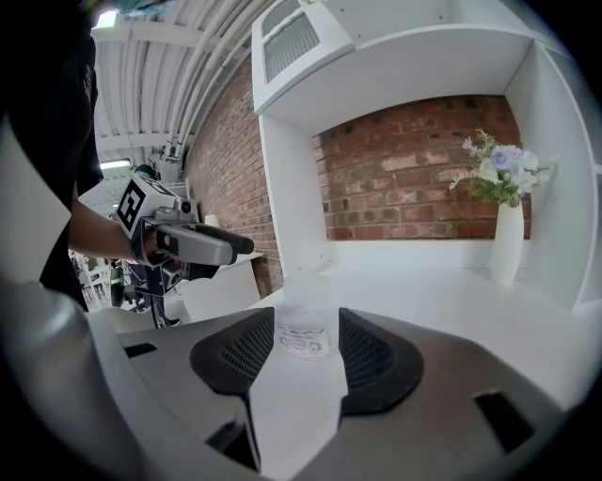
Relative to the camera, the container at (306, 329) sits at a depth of 15.5 centimetres.
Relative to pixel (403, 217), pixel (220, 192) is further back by 85.1 centimetres.
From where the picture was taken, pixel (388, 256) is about 42.2 centimetres away.
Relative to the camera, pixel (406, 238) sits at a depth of 43.5 centimetres.
